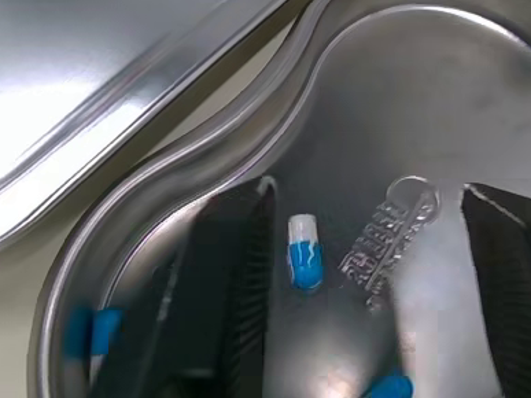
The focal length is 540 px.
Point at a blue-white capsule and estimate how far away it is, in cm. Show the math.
Location: (303, 250)
Endpoints: (305, 214), (305, 290)
Apparent span = 290 − 214 = 76 px
Real span ≈ 2.1 cm
Distance from the camera = focal length × real span / apparent span = 540 × 2.1 / 76 = 14.9 cm
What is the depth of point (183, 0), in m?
0.175
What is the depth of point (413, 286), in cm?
14.9
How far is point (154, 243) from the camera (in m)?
0.138
